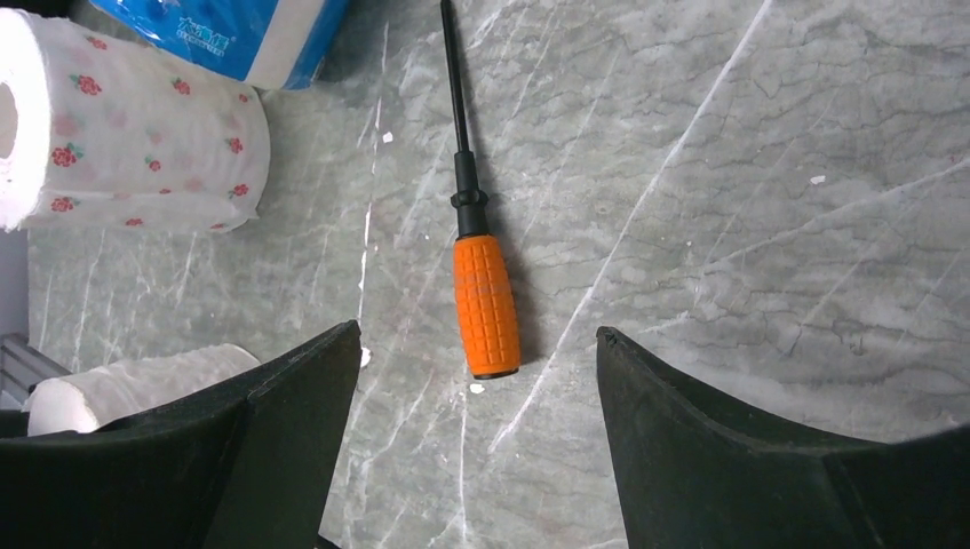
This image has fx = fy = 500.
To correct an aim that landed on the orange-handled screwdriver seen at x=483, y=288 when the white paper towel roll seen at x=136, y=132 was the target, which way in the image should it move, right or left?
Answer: left
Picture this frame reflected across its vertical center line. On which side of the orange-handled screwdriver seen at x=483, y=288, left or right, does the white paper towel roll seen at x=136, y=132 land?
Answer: right
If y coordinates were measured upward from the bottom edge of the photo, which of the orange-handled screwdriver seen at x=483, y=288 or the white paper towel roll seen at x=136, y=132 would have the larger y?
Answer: the white paper towel roll
